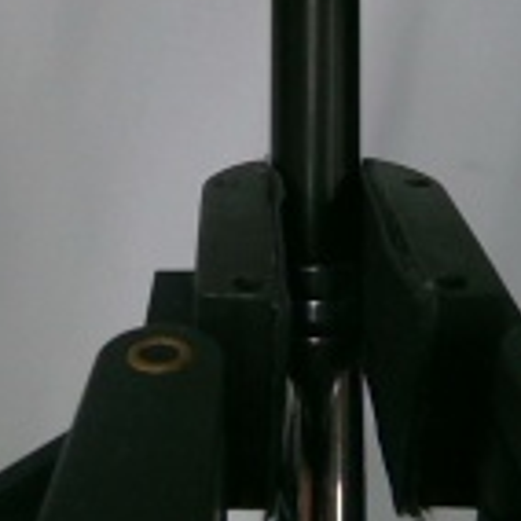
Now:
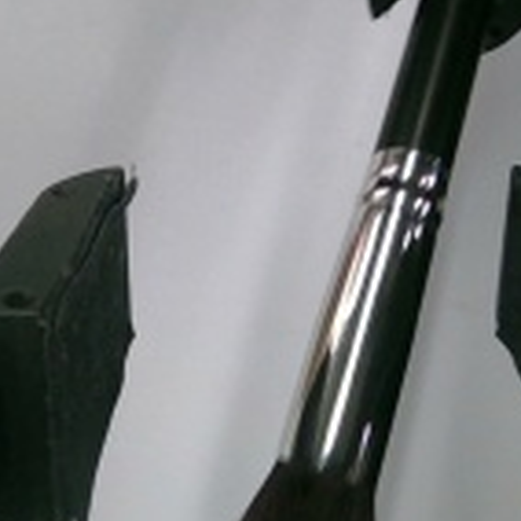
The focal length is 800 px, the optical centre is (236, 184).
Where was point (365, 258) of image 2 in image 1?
moved
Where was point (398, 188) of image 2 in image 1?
moved
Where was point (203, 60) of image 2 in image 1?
out of view
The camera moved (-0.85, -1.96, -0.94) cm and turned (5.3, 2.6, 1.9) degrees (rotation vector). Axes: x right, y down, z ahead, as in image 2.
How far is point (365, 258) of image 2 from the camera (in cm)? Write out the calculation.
Match in image 1: it moved, so can't triangulate
Depth by eye ≈ 11.0 cm
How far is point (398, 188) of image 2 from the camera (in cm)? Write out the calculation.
Match in image 1: it moved, so can't triangulate
Depth by eye ≈ 11.3 cm
